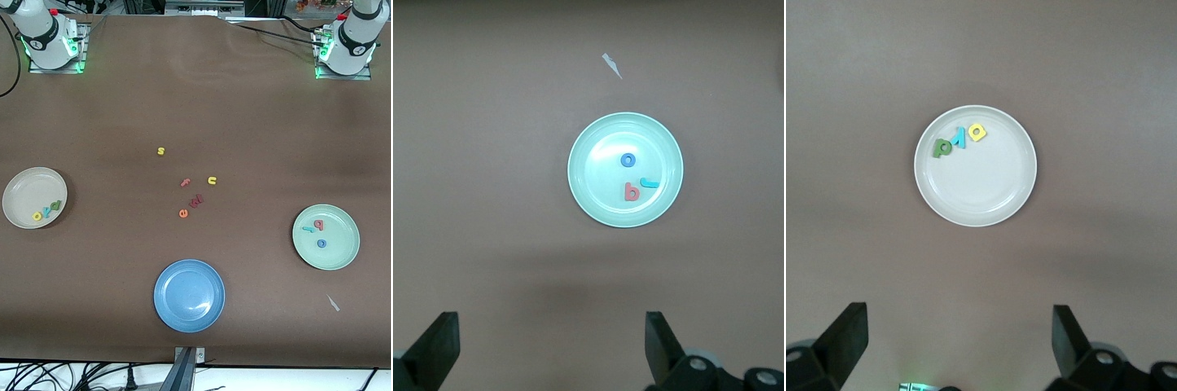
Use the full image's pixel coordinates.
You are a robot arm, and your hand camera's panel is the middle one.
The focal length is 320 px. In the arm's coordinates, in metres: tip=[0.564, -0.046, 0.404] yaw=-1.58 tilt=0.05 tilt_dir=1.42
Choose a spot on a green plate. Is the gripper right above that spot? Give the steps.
Green plate: pixel (591, 142)
Going straight down, the gripper lands at: (579, 215)
Gap right in the picture ≈ 0.023 m
Gap up in the picture ≈ 0.127 m
Picture right, in the arm's axes = (cos(yaw), sin(yaw)) = (cos(-1.58), sin(-1.58)) = (-0.009, -1.000)
Picture up, in the arm's axes = (-sin(yaw), cos(yaw)) = (1.000, -0.009)
Move = gap right * picture right + gap up * picture up = 0.023 * (-0.009, -1.000) + 0.127 * (1.000, -0.009) = (0.127, -0.024) m
Goal = tip + move = (0.564, -0.046) + (0.127, -0.024) = (0.691, -0.070) m
Length of the move = sqrt(0.127^2 + (-0.024)^2) = 0.129 m
Lined up (within 0.02 m)? 0.129 >= 0.02, so no
